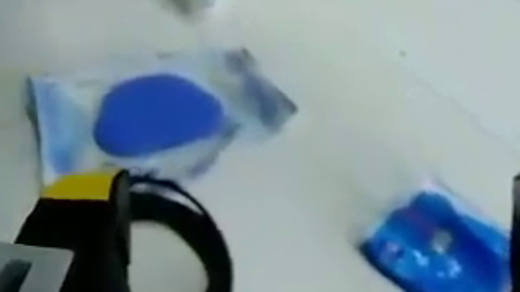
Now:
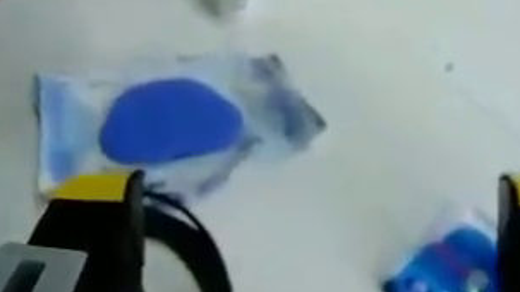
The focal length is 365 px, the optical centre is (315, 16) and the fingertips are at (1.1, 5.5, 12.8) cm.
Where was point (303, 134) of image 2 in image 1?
[277, 119]
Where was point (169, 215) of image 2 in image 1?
[167, 198]
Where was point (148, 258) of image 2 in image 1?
[137, 251]
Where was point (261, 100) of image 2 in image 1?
[239, 90]
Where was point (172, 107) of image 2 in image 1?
[157, 101]
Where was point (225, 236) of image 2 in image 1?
[220, 213]
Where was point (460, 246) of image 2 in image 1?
[424, 210]
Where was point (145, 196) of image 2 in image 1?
[141, 184]
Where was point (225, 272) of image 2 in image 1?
[225, 248]
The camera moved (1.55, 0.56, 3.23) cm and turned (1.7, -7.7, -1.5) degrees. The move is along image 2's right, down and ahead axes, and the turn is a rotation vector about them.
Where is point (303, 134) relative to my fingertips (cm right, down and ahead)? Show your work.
In image 1: (277, 119)
Lens distortion: small
Corrected for the turn = (277, 119) rotated by (-1.7, 7.7, 1.5) degrees = (323, 130)
Shift in x = 323 - 303 = 20 px
Pixels from centre = 323 - 315 = 8 px
Depth = (focal length * move right - pixels from centre * move ahead) / shift = (365 * 1.55 - 8 * 3.23) / 20 = (565.75 - 25.84) / 20 = 539.91 / 20 = 27.0 cm
Right of the camera: about -0.9 cm
Down from the camera: about 9.1 cm
From the fingertips = (right, down, depth) - fingertips = (-0.9, 9.1, 27.0) - (1.1, 5.5, 12.8) = (-2.0, 3.6, 14.2) cm
Between the fingers? no
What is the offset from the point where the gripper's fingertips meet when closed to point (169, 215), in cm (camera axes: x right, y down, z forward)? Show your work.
In image 1: (167, 198)
Lens distortion: large, but it mostly cancels out here
Corrected for the turn = (167, 198) rotated by (-1.7, 7.7, 1.5) degrees = (215, 200)
Shift in x = 215 - 169 = 46 px
Pixels from centre = 215 - 315 = -100 px
Depth = (focal length * move right - pixels from centre * move ahead) / shift = (365 * 1.55 - (-100) * 3.23) / 46 = (565.75 - (-323)) / 46 = 888.75 / 46 = 19.3 cm
Right of the camera: about -9.3 cm
Down from the camera: about 12.6 cm
From the fingertips = (right, down, depth) - fingertips = (-9.3, 12.6, 19.3) - (1.1, 5.5, 12.8) = (-10.4, 7.1, 6.5) cm
Between the fingers? no
